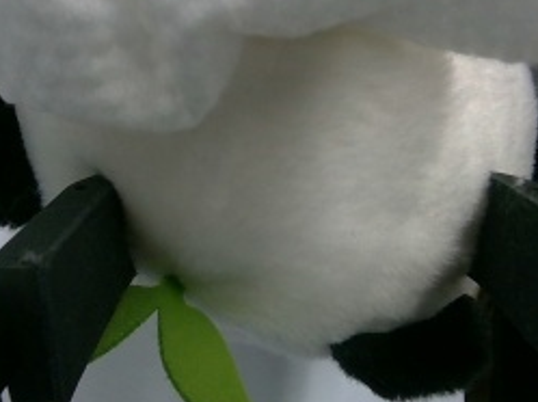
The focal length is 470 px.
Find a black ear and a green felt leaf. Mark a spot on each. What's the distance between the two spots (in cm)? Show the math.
Black ear: at (415, 362), depth ≈ 8.6 cm
Green felt leaf: at (199, 364), depth ≈ 8.8 cm
Difference across the image ≈ 4.0 cm
Depth difference = 8.8 − 8.6 = 0.2 cm
Total distance = √(difference across the image² + depth difference²) = √(4.0² + 0.2²) = 4.0 cm
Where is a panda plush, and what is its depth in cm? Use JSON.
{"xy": [260, 61], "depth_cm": 7.3}
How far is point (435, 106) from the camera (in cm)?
7.7
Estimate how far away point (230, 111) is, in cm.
7.6
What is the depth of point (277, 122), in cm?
7.6
